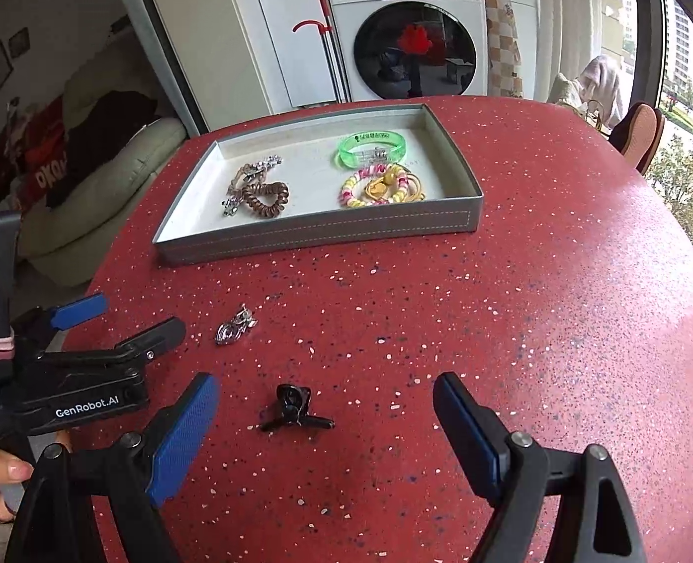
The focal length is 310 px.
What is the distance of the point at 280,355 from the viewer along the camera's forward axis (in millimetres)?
197

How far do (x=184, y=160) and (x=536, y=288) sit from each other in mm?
533

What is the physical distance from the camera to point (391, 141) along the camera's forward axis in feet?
1.090

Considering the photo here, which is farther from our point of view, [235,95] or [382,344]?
[235,95]

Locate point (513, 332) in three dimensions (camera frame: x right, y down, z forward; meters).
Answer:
(0.112, 0.033, 0.180)

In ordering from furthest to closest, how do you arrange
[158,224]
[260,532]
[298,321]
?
[158,224] > [298,321] > [260,532]

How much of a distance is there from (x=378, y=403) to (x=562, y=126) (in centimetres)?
49.3

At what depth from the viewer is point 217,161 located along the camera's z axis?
14.81 inches

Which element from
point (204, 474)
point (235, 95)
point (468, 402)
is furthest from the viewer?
point (235, 95)

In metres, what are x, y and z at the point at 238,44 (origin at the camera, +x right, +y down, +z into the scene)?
(-0.321, -0.763, 0.710)

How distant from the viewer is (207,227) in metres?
0.296

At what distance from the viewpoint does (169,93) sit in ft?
2.721

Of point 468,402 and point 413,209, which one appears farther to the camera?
point 413,209

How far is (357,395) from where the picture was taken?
0.173m

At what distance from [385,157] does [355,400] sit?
9.22 inches

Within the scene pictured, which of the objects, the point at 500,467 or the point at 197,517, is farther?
the point at 197,517

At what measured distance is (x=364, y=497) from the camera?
13.5cm

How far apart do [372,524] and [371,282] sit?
16.1 centimetres

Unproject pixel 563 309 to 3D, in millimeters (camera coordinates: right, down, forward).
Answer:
(160, 18, 182)

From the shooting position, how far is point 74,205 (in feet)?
2.491

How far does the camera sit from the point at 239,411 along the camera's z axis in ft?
0.573

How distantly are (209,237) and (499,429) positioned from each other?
243 millimetres

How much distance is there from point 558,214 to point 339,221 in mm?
212
